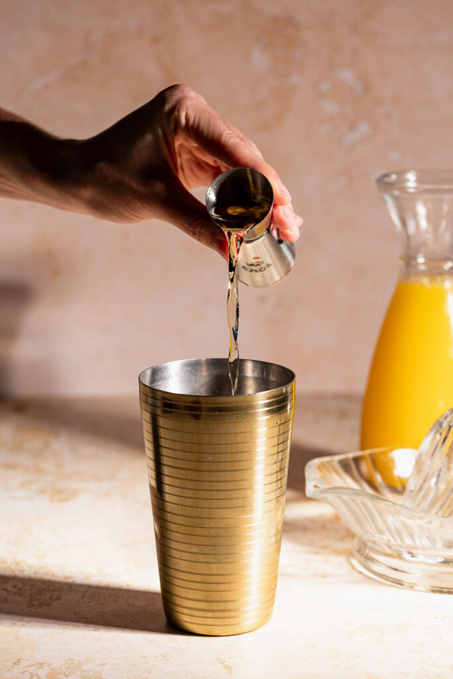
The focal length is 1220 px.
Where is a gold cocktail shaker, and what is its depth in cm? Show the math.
Position in the image: (217, 489)
Endpoints: (217, 359), (219, 633)
Size in pixels = sqrt((219 - 217)^2 + (633 - 359)^2) = 274 px
Actual size ≈ 14.9 cm
Distance = focal length * actual size / size in pixels = 1220 * 14.9 / 274 = 66.3 cm
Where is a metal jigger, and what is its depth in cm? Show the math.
Position in the image: (258, 237)
Endpoints: (230, 170), (274, 283)
Size in pixels = sqrt((274 - 230)^2 + (283 - 170)^2) = 121 px
Actual size ≈ 7.4 cm
Distance = focal length * actual size / size in pixels = 1220 * 7.4 / 121 = 74.6 cm
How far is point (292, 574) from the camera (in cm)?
77.3
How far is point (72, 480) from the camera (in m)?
0.941
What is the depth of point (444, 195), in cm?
87.2
